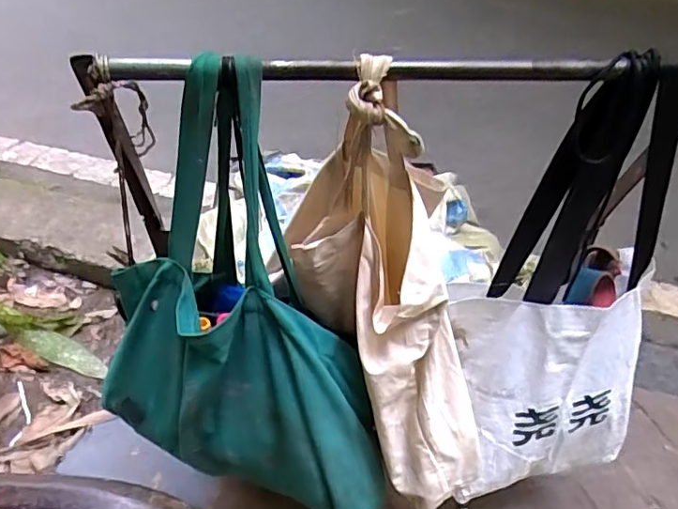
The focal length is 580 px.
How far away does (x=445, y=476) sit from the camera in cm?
69.2

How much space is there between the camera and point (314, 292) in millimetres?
682

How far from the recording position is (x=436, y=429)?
672 mm

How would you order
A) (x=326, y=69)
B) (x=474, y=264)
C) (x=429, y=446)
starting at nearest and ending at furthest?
(x=326, y=69)
(x=429, y=446)
(x=474, y=264)

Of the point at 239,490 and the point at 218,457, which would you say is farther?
the point at 239,490

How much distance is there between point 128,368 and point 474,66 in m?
0.560

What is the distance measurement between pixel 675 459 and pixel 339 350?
81.6 centimetres

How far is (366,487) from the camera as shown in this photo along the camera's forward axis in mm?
713

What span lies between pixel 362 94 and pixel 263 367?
32.0cm

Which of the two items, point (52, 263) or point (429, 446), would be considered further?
point (52, 263)

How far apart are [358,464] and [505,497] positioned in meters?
0.485

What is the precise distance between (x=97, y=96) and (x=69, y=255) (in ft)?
3.341

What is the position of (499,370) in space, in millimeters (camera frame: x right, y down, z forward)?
(202, 147, 736)

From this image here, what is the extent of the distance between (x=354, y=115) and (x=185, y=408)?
0.420 m

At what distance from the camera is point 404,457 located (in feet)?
2.304

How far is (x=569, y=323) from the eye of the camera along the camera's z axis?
0.689 m

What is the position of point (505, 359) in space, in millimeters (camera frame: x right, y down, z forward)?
(208, 131, 728)

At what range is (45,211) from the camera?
1.513m

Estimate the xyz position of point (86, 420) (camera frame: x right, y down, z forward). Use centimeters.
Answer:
(-49.3, 32.3, 109.8)

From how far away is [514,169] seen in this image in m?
1.838

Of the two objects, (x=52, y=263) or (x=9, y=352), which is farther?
(x=52, y=263)

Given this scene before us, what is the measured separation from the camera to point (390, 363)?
0.626 meters

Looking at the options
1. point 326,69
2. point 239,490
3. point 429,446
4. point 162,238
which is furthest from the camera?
point 239,490
